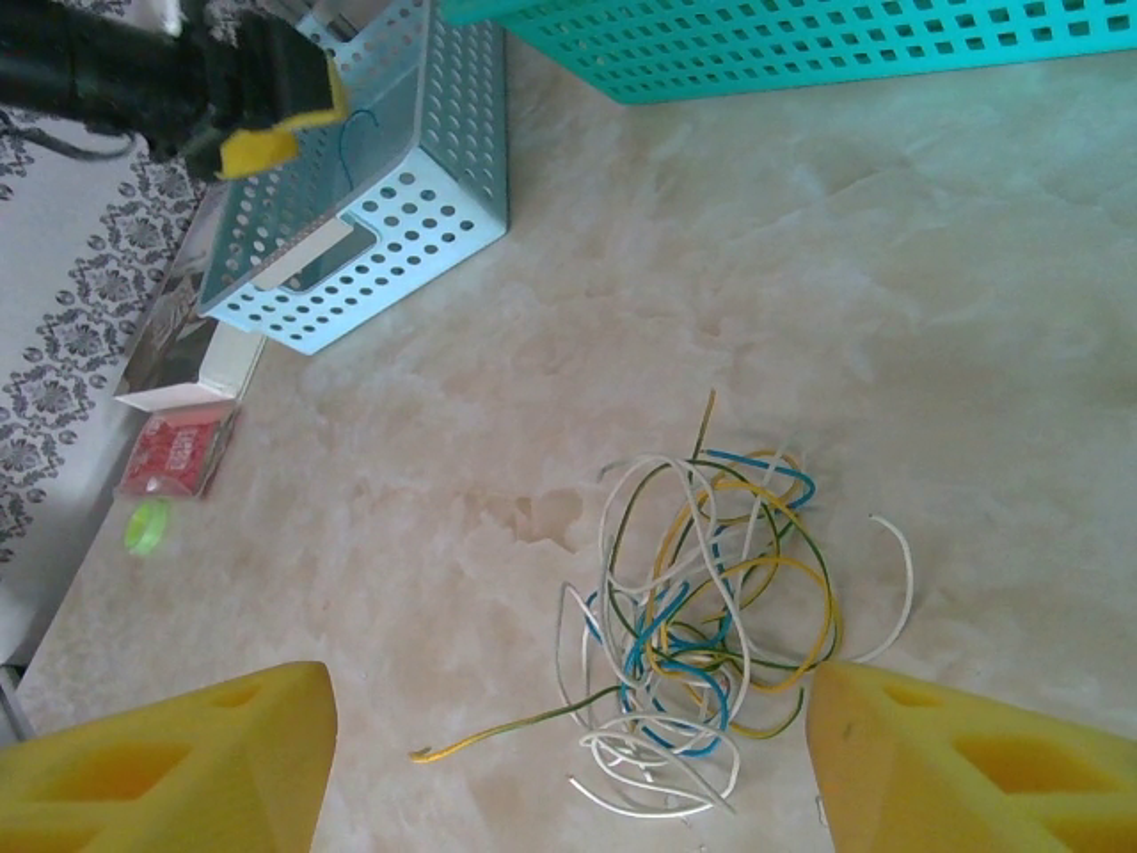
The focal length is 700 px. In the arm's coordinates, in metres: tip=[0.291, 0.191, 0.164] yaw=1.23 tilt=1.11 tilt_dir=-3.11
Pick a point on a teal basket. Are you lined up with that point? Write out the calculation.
Teal basket: at (649, 52)
Where the gripper would land if lowered vertically: (888, 773)
Gap right in the picture ≈ -0.024 m
Gap up in the picture ≈ 0.307 m
Picture right, in the arm's axes = (cos(yaw), sin(yaw)) = (cos(1.23), sin(1.23)) = (0.334, 0.942)
Picture up, in the arm's axes = (-sin(yaw), cos(yaw)) = (-0.942, 0.334)
Move = gap right · picture right + gap up · picture up = -0.024 · (0.334, 0.942) + 0.307 · (-0.942, 0.334) = (-0.297, 0.080) m
Target = tip + move = (0.291, 0.191) + (-0.297, 0.080) = (-0.006, 0.271) m
Distance to move = √((-0.297)² + 0.080²) = 0.308 m
Lined up (within 0.02 m)? 0.308 ≥ 0.02, so no
